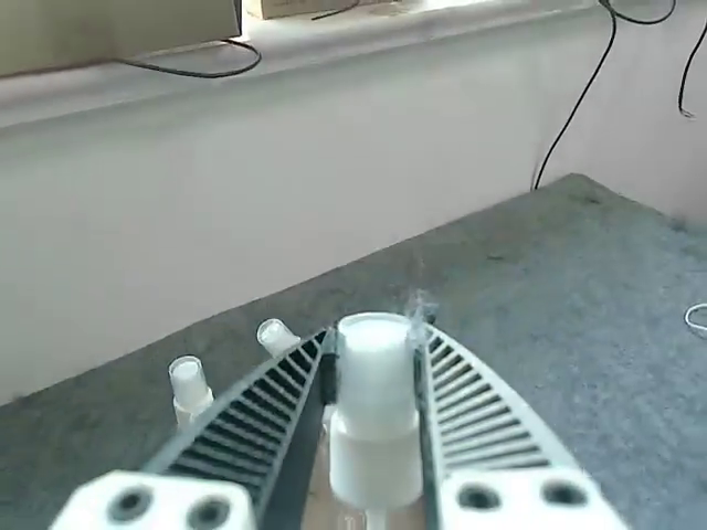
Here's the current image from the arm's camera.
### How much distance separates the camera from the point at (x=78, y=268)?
Approximately 47.6 cm.

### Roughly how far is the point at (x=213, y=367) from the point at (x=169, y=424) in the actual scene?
Approximately 7.3 cm.

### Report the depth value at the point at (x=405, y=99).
Approximately 57.3 cm.

